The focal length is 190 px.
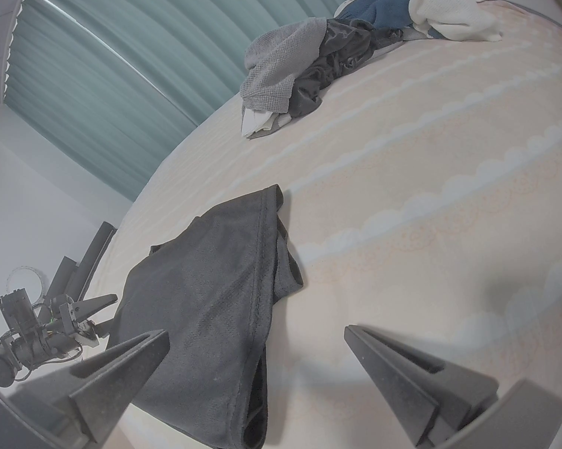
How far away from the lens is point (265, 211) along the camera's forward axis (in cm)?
16.4

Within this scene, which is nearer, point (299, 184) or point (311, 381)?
point (311, 381)

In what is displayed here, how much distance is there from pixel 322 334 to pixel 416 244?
0.073 m

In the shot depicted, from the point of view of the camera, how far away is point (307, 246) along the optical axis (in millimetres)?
141

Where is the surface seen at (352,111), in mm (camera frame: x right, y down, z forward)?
(87, -132, 207)

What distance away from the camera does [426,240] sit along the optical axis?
97 mm

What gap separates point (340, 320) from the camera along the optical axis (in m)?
0.099

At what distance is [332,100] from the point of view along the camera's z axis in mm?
254

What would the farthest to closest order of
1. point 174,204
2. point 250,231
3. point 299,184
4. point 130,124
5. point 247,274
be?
point 130,124
point 174,204
point 299,184
point 250,231
point 247,274

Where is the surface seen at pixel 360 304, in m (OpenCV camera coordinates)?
(0.045, 0.043, 0.098)

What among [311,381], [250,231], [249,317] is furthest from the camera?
[250,231]

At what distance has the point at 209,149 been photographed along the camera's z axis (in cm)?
50.5

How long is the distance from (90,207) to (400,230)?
112.31 inches

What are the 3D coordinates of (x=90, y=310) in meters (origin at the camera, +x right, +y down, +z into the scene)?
(-0.261, 0.119, 0.173)

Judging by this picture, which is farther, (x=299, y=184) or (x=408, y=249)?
(x=299, y=184)

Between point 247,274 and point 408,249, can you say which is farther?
point 247,274

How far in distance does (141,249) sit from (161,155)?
176.4 cm

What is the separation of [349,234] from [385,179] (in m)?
0.051

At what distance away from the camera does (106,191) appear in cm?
188.3

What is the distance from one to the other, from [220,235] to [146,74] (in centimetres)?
178.9

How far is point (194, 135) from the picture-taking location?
101.0cm

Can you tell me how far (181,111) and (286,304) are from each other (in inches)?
71.30

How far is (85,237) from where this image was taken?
68.57 inches
